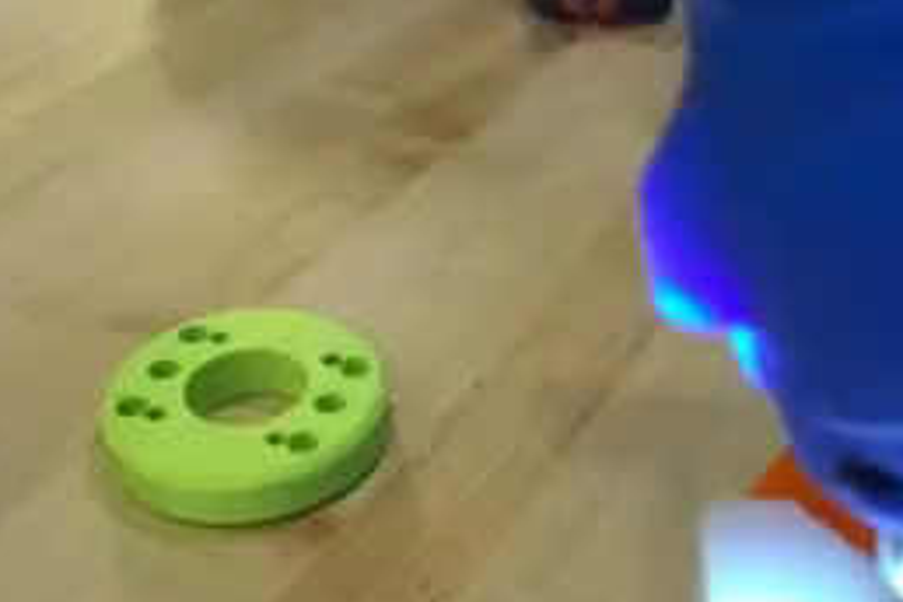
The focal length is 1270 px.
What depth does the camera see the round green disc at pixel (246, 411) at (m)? Roughly 0.422 meters
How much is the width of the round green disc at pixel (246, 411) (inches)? Roughly 3.4 inches
